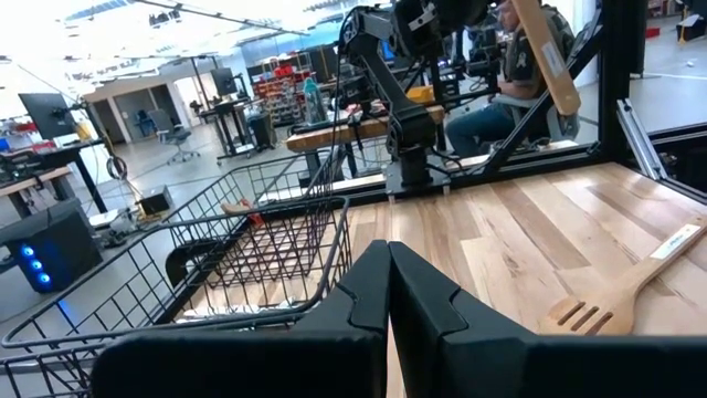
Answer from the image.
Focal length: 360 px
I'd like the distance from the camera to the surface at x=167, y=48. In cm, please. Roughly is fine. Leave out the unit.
452

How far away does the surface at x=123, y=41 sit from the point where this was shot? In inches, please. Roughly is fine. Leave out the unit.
172

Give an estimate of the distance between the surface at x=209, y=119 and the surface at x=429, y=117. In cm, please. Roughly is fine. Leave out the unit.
471

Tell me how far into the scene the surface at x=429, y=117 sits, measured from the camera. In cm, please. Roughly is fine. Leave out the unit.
68

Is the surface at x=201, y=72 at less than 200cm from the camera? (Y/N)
N

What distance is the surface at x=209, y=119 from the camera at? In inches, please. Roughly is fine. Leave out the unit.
188

